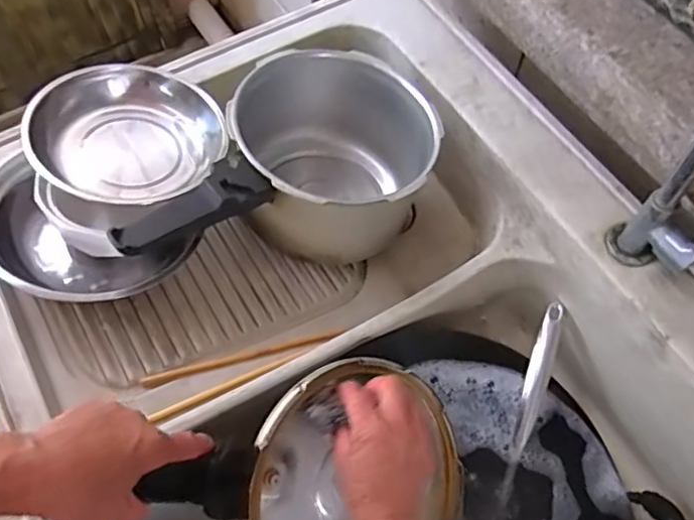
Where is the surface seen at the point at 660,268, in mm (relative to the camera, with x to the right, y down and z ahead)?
(294, 8, 564)

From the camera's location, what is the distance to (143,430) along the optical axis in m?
0.419

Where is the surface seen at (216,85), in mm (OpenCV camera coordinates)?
(-149, -199, 691)

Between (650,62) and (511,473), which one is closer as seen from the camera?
(650,62)

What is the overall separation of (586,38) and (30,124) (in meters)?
0.519

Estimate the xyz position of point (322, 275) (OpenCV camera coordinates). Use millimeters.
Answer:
(-27, 17, 678)

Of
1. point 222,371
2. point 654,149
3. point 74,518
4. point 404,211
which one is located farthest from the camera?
point 404,211

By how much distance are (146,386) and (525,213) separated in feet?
1.358

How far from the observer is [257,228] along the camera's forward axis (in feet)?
2.102

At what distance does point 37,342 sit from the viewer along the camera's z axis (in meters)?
0.560

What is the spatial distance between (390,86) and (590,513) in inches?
19.29

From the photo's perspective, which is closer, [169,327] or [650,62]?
[650,62]

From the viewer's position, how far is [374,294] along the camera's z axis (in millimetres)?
677

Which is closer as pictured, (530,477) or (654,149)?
(654,149)

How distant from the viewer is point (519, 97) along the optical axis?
665 millimetres

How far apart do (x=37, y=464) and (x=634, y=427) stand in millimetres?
550

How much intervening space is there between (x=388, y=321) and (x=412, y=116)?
0.246 m

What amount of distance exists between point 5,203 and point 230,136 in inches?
9.00

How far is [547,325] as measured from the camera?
2.093 ft

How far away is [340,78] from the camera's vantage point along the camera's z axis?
2.216 ft

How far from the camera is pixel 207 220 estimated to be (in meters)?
0.559

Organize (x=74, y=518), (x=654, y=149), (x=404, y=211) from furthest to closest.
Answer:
(x=404, y=211), (x=654, y=149), (x=74, y=518)

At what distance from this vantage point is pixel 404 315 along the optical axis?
61.8 centimetres
